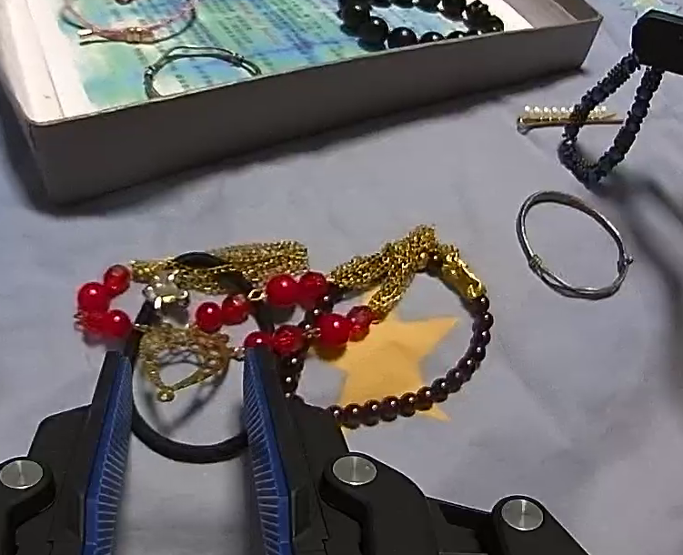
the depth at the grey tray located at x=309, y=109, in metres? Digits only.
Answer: 0.195
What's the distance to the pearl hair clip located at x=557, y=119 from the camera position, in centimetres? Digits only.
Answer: 24.4
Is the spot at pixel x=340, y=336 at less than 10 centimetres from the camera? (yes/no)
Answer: no
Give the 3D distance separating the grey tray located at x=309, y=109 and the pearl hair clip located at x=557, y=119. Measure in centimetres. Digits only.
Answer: 12.6
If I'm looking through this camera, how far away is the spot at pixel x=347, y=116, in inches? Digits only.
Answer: 8.2
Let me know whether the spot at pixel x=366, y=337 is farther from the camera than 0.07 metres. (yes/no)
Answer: yes
